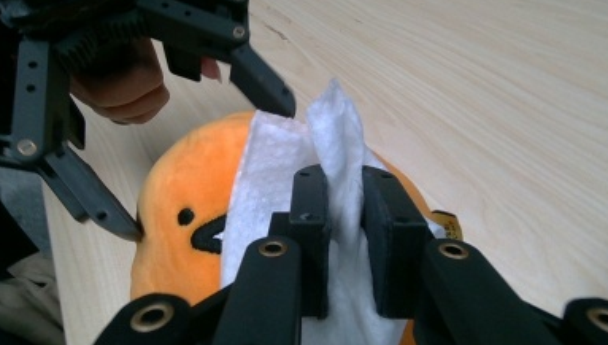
**I want to know how far the surface at (265,159) is from the surface at (159,134).**
219 millimeters

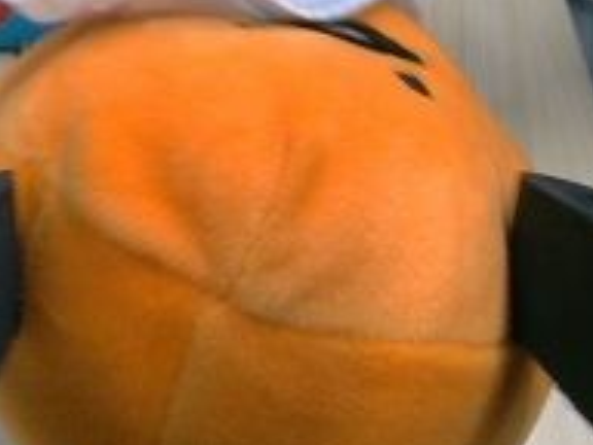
**I want to know how far the surface at (338,332) is from the surface at (26,165).**
45 millimeters

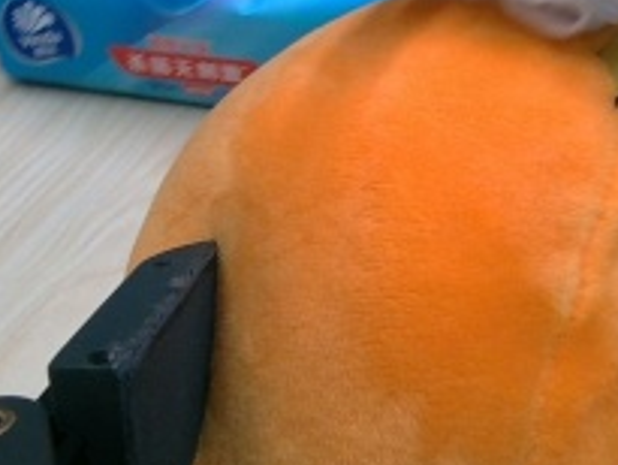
**I want to know how far the surface at (94,375) is from the surface at (290,279).**
27 millimeters

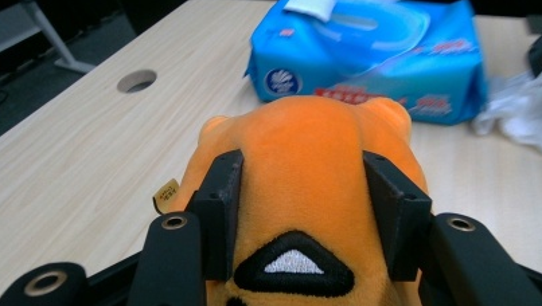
**I want to know how far the surface at (389,145) is from the surface at (112,31).**
2511 millimeters

